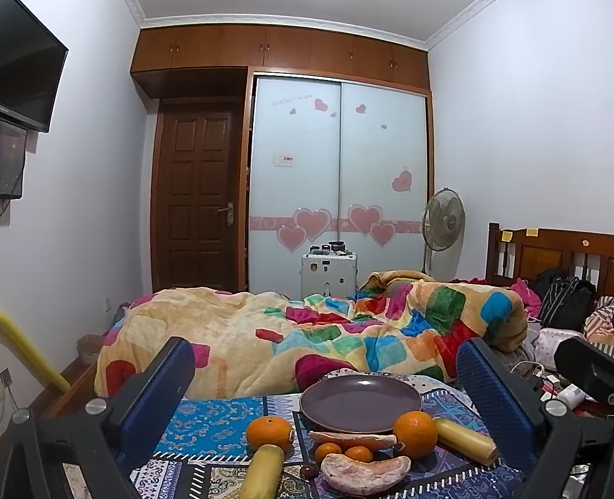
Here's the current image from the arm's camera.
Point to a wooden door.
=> (197, 196)
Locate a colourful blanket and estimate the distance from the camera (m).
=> (325, 330), 1.0 meters
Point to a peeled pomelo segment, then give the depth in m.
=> (366, 473), 0.3 meters
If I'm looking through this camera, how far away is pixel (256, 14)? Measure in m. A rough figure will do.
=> 2.1
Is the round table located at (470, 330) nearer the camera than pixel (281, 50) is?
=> not found
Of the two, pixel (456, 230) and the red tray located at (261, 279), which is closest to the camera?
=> no red tray in this image
